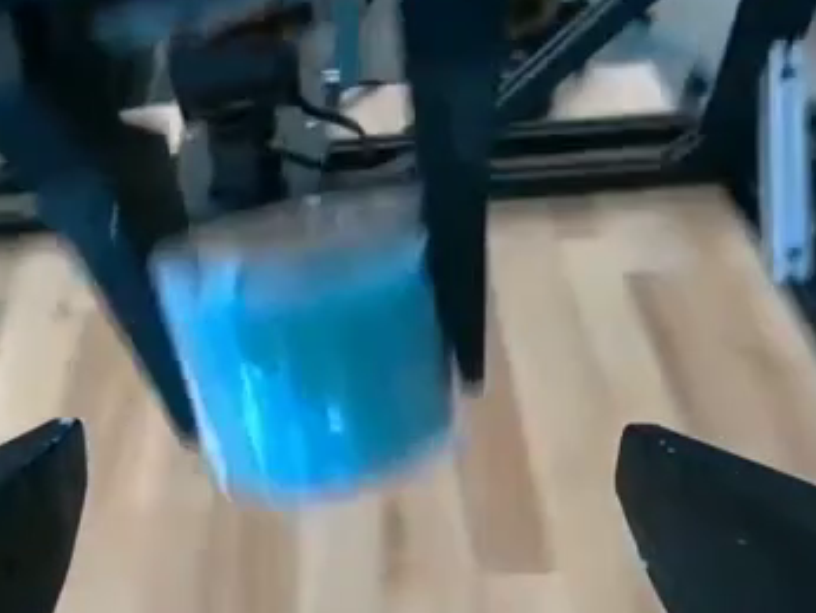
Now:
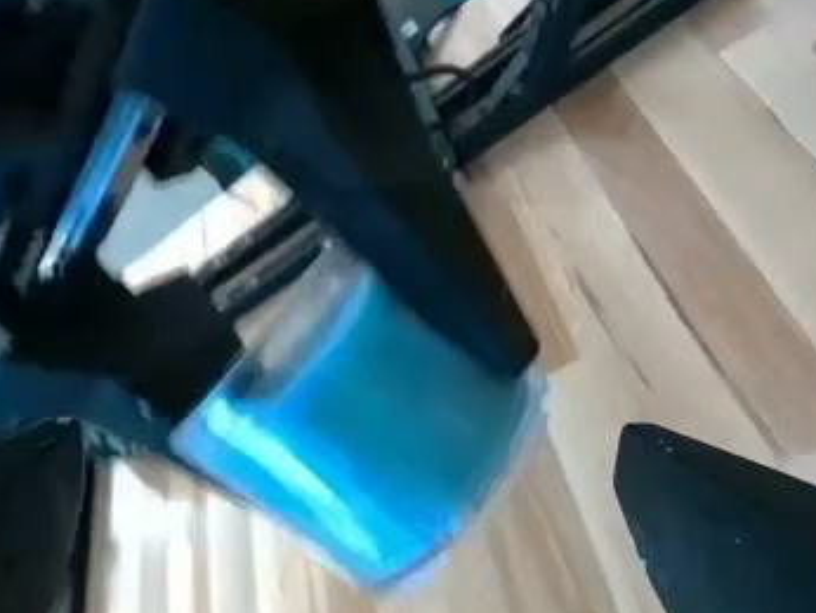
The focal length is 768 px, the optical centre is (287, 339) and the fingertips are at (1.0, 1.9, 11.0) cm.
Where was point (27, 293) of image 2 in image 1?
[59, 40]
